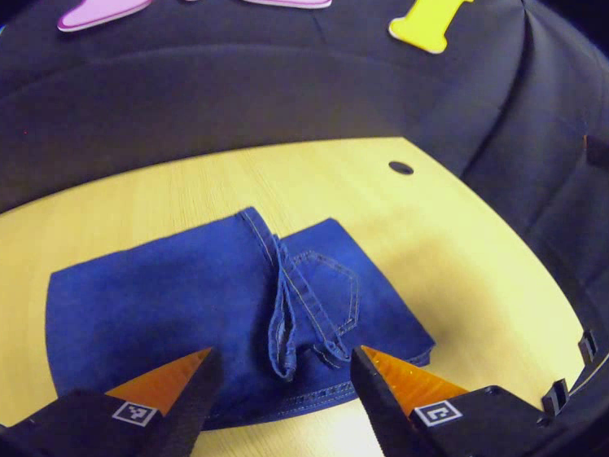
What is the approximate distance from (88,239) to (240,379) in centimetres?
29.2

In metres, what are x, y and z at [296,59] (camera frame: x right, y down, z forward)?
(-0.006, -0.254, 0.278)

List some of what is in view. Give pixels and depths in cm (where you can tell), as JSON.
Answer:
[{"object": "table", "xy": [484, 265]}, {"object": "jeans", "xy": [158, 306], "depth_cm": 20.3}]

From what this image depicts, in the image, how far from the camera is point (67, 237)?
0.261 meters

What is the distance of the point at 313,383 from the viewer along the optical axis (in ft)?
0.586

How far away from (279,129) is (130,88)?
0.237 m

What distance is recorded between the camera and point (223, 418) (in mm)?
141

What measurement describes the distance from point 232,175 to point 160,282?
0.213 metres

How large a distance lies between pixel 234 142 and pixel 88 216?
10.34 inches

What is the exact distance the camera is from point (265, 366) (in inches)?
7.29

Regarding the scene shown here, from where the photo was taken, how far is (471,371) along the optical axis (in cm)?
19.7

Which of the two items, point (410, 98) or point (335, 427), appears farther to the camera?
point (410, 98)

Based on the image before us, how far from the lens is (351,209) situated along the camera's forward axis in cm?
35.8

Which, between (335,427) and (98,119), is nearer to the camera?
(335,427)

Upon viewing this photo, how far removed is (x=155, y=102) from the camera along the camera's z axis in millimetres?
252

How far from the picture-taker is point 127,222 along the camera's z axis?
29.6cm

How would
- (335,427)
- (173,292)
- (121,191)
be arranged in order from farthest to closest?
(121,191) → (173,292) → (335,427)

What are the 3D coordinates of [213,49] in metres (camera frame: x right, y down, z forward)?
(-0.101, -0.242, 0.224)
